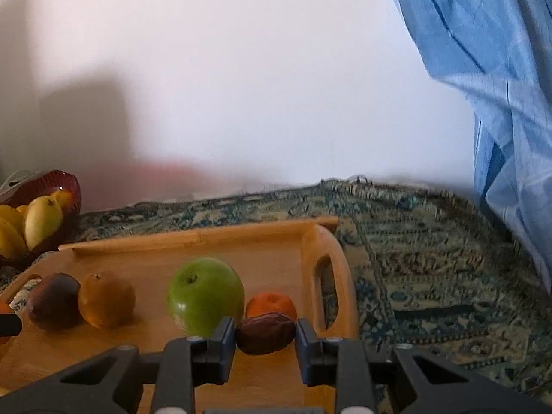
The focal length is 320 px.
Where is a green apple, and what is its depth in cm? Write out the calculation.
Pixel: (205, 291)
Edges: (170, 314), (239, 278)
Apparent span = sqrt((239 - 170)^2 + (314 - 278)^2) = 78 px
Real span: about 5.7 cm
Distance = focal length * real span / apparent span = 320 * 5.7 / 78 = 23.4 cm
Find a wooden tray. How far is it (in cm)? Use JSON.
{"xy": [284, 257], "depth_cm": 32.8}
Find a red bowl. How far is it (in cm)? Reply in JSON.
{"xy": [50, 181], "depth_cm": 53.3}
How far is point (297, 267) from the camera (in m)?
0.308
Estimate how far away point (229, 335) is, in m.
0.114
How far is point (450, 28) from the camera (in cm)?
38.9
